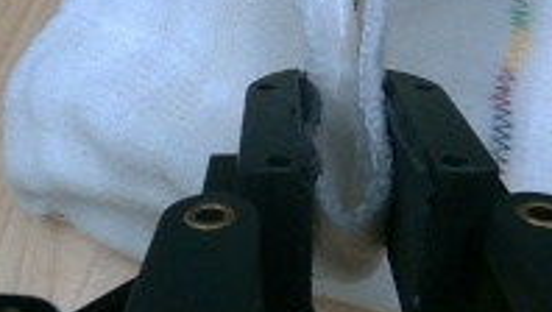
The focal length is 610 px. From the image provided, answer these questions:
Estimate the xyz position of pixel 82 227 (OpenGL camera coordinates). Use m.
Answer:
(-0.049, -0.018, -0.155)

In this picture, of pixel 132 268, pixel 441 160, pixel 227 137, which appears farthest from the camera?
pixel 132 268

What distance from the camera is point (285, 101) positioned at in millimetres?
93

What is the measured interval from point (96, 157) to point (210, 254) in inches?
2.74

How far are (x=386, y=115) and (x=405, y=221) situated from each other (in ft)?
0.058

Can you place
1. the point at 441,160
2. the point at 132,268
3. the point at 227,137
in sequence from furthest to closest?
the point at 132,268, the point at 227,137, the point at 441,160

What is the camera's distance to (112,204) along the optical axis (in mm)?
136

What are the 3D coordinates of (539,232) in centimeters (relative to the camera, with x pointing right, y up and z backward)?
(3.1, -0.9, -7.0)

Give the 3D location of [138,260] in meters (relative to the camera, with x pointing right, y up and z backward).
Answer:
(-0.033, -0.025, -0.146)

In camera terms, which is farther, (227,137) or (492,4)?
(492,4)

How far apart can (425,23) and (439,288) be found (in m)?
0.095

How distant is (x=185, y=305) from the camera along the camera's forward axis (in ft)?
0.200

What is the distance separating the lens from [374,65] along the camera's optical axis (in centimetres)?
9.6

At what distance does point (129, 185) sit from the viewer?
12.7 centimetres

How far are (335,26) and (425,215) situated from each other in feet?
0.114

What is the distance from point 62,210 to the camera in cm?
15.4

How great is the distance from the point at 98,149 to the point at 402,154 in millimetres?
67

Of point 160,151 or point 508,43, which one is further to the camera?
point 508,43

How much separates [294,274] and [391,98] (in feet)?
0.110

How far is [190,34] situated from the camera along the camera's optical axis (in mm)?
128

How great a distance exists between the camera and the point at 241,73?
12.1 centimetres

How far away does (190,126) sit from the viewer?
117mm
